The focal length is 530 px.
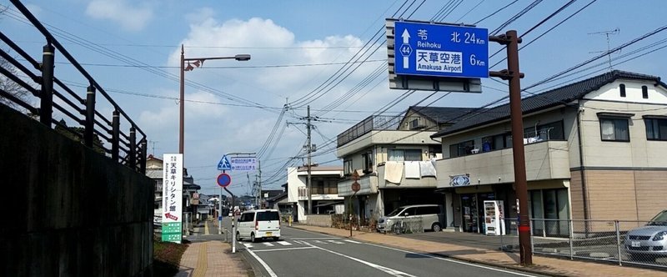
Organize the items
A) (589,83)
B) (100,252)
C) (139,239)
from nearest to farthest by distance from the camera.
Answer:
(100,252) → (139,239) → (589,83)

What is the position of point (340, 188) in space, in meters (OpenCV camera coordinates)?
(0.63, 4.39, 46.84)

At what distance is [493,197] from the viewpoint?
2923 centimetres

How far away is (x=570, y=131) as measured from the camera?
23.8 meters

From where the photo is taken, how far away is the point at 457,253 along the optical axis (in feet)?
64.6

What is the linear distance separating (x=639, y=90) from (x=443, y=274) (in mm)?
17163

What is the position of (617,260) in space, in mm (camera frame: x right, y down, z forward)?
(8045, 3461, 15008)

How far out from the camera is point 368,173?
41000 millimetres

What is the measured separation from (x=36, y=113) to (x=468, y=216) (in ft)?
96.1

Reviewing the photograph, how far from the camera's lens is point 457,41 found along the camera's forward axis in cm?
1595

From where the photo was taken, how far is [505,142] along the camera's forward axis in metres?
28.2

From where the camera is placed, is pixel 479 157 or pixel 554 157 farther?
pixel 479 157

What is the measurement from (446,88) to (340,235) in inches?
799

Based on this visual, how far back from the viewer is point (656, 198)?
24.4 meters

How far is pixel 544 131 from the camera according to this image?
25641 millimetres

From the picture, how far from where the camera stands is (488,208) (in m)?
26.8

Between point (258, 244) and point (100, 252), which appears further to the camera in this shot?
point (258, 244)

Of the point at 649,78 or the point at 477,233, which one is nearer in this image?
the point at 649,78

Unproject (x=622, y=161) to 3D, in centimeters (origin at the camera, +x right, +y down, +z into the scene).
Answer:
(1312, 104, 2405)

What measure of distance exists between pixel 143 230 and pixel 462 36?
10529mm

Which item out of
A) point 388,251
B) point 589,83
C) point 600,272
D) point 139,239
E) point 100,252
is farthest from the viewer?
point 589,83

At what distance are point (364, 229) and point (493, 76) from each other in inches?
956

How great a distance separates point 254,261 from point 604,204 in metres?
15.4
